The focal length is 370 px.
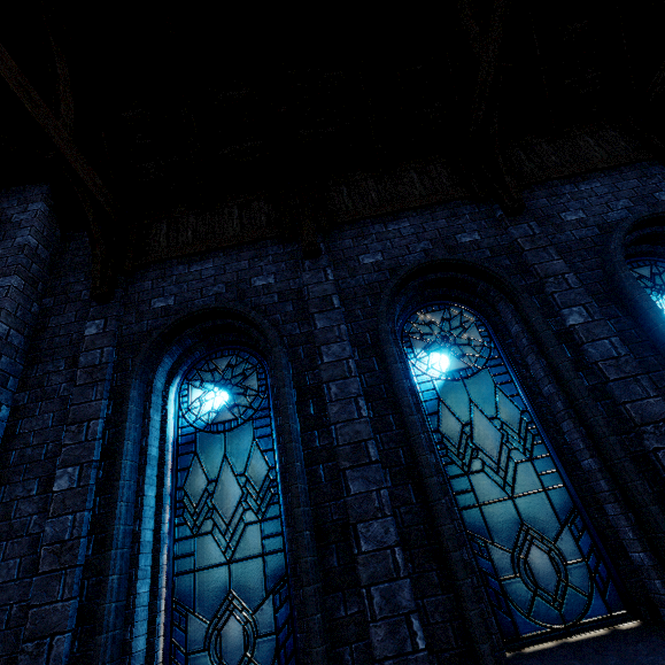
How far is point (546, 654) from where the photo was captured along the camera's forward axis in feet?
10.3

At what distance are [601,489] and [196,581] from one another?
4.06m

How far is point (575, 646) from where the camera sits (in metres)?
3.15

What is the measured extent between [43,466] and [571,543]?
220 inches

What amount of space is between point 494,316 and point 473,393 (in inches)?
44.2

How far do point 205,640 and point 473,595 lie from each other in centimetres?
252

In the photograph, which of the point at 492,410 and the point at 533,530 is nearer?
the point at 533,530

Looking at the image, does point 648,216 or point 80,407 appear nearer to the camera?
point 80,407

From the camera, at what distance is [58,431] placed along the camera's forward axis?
4324 millimetres

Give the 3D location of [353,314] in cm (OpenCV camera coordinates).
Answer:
(27, -24, 476)

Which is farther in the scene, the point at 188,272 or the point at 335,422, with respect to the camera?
the point at 188,272

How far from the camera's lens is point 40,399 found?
4560 millimetres

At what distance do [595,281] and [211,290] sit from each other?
509 centimetres

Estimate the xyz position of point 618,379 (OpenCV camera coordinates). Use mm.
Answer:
(3063, 501, 3937)

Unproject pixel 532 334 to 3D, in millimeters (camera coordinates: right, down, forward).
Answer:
(2322, 23, 4265)

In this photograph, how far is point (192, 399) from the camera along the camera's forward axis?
480cm

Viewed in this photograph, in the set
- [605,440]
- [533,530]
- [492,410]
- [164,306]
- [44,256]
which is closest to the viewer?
[605,440]

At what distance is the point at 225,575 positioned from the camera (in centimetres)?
378

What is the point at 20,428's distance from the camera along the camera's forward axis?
4385 mm

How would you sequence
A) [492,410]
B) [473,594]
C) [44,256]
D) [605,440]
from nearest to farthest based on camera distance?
[473,594] < [605,440] < [492,410] < [44,256]

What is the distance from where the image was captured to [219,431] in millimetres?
4545

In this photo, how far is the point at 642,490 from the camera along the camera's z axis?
10.6 feet

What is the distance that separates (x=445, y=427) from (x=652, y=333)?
256 centimetres
